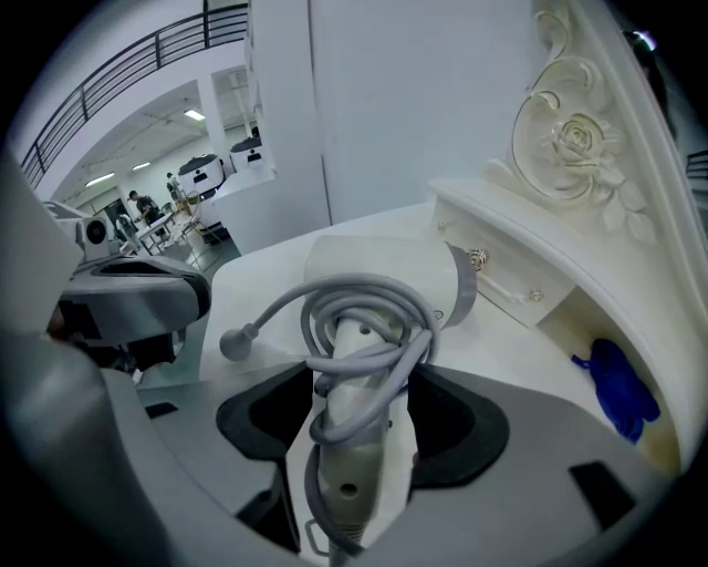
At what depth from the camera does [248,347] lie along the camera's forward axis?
0.125 metres

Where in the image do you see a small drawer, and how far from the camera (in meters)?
[503,289], 0.135 meters

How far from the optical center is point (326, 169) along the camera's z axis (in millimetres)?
746

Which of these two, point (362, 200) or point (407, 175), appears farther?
point (362, 200)

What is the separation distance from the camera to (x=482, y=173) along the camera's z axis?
193 mm

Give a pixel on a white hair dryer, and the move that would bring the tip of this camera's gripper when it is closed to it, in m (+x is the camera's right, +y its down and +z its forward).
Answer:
[376,278], offset (0.018, -0.055, -0.019)

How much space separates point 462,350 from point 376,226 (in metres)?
0.225

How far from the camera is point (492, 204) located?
0.123 m

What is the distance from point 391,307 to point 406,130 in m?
0.423

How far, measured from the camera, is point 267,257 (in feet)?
0.772

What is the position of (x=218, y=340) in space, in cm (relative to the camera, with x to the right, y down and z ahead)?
(-14.7, 6.3, 14.4)

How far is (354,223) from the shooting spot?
29.0cm

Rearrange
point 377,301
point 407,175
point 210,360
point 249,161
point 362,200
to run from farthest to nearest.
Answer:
point 249,161, point 362,200, point 407,175, point 210,360, point 377,301

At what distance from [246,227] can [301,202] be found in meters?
0.325

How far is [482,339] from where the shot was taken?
0.421ft

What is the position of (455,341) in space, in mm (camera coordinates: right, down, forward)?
(89, 53, 131)

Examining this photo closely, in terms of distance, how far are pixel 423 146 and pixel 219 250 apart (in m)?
1.990

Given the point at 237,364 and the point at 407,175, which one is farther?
the point at 407,175

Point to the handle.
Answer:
[355,462]

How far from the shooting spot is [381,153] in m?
0.396
